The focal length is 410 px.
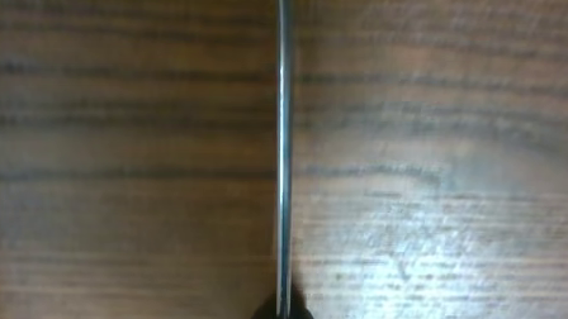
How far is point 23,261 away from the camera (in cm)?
8.7

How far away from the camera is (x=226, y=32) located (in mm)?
74

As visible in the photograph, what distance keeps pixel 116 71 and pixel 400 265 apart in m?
0.07

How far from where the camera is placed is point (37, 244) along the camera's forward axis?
0.09 metres

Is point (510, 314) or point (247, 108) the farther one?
point (510, 314)

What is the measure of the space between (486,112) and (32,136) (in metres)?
0.09

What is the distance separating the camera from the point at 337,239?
0.09m

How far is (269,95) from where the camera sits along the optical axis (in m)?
0.08

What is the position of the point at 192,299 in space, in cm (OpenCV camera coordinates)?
(-2.1, 3.2, 9.3)

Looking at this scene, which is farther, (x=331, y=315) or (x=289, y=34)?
(x=331, y=315)

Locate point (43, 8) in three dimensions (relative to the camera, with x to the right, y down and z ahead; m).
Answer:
(-0.042, -0.026, 0.071)

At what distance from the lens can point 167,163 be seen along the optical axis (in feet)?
0.27

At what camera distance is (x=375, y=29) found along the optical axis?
0.07 meters

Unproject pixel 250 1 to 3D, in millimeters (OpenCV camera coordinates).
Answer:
(-6, -27, 72)

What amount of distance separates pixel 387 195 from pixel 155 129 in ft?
0.16

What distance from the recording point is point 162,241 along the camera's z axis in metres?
0.09

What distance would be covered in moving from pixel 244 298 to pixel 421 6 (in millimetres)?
71

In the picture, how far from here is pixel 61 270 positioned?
0.291ft

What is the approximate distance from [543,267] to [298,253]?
5.8 cm
